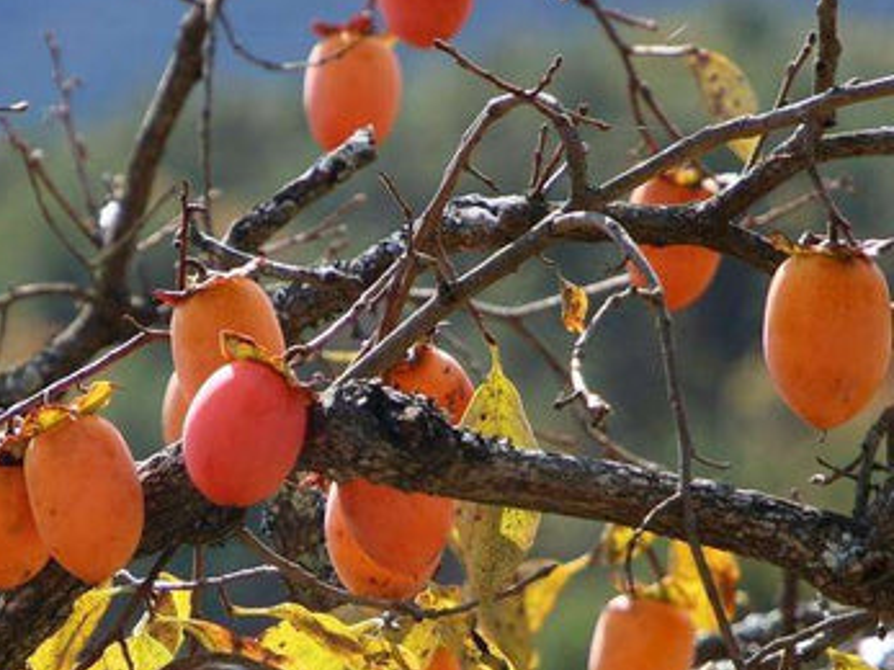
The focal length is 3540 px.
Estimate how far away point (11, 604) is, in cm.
148.1
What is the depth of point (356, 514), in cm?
144.0
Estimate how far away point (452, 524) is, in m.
1.49
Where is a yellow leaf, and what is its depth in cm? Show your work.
Location: (495, 521)
Edge pixels: (485, 601), (498, 354)
Size in the image = √((498 − 485)² + (601 − 354)²) = 247 px
True size ≈ 10.4 cm
Depth = focal length × true size ÷ size in the image = 3540 × 10.4 ÷ 247 = 149.1 cm
